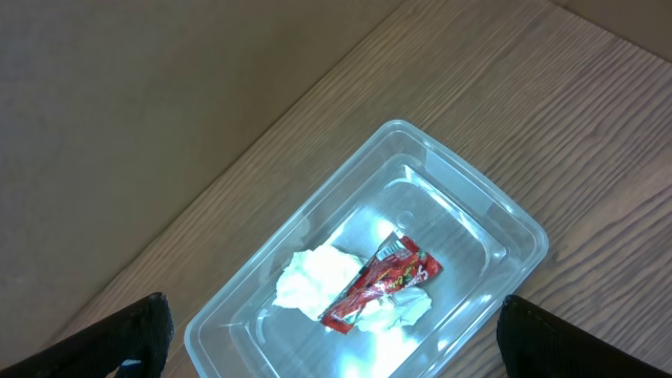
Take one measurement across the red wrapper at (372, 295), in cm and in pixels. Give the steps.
Physical size ≈ 12.2 cm
Opposite edges: (338, 330), (419, 249)
Size in the image = √((419 - 338)² + (330 - 249)²) = 115 px
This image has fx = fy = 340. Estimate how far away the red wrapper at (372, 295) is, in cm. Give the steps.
Depth = focal length · physical size / size in the image = 340 · 12.2 / 115 = 36.1 cm
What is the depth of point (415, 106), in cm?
46.1
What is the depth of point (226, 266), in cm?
46.6
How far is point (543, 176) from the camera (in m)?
0.391
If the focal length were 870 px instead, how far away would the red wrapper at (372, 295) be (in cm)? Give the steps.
Depth = focal length · physical size / size in the image = 870 · 12.2 / 115 = 92.3 cm
